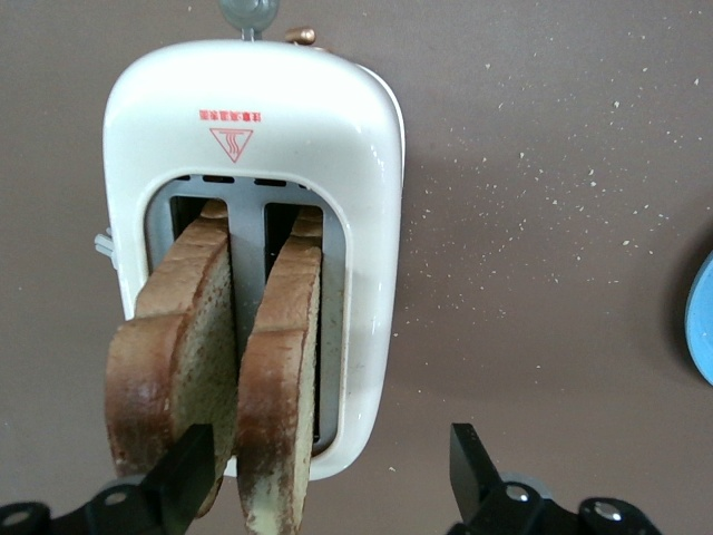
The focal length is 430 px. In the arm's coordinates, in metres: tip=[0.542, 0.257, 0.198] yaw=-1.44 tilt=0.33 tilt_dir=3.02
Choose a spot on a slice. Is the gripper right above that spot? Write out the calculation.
Slice: at (172, 368)
Going straight down, the gripper lands at: (345, 369)
Error right in the picture ≈ -0.047 m
Error up in the picture ≈ 0.041 m
Picture right, in the arm's axes = (cos(yaw), sin(yaw)) = (cos(-1.44), sin(-1.44)) = (0.130, -0.991)
Picture up, in the arm's axes = (-sin(yaw), cos(yaw)) = (0.991, 0.130)
Move = error right · picture right + error up · picture up = -0.047 · (0.130, -0.991) + 0.041 · (0.991, 0.130) = (0.035, 0.052) m
New position = tip + move = (0.542, 0.257) + (0.035, 0.052) = (0.577, 0.309) m
Length of the move = √(0.035² + 0.052²) = 0.063 m
Lined up (within 0.02 m)? 0.063 ≥ 0.02, so no
